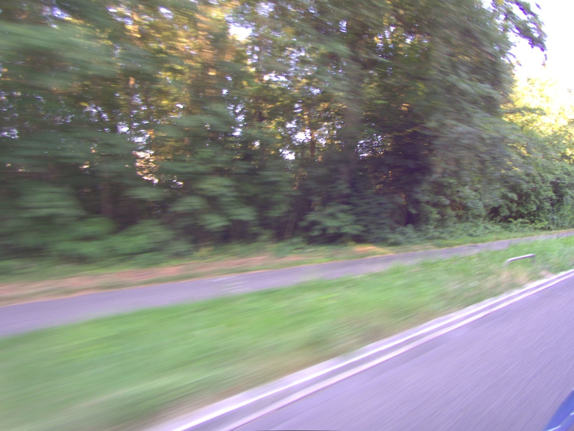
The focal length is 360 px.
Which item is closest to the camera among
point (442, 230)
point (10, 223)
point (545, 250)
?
point (10, 223)

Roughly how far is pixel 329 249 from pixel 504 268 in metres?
5.43

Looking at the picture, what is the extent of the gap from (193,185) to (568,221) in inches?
1217

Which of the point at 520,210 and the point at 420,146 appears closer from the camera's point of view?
the point at 420,146

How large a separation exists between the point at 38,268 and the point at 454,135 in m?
9.31

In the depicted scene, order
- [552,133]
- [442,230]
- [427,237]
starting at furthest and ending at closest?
[552,133]
[442,230]
[427,237]

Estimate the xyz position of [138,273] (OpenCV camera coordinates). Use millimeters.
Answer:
(-3159, 1196, 7723)

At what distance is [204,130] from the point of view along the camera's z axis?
9.21m

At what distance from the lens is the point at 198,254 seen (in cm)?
920

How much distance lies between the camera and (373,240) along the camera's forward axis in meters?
13.8

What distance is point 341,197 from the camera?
510 inches

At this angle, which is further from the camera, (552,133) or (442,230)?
(552,133)

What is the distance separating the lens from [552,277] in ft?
24.5

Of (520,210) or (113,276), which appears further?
(520,210)

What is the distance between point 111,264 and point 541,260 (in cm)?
1036

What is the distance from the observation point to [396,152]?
14699mm

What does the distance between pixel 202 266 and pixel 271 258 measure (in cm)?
200

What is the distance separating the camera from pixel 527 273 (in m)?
7.28

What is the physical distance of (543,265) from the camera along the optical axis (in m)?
8.32

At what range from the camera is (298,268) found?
28.8ft

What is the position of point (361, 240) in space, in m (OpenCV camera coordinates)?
(3.04, 0.96, 14.35)

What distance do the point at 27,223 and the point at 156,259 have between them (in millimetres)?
2580

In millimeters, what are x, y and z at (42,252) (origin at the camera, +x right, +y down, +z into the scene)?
(-5306, 773, 7952)
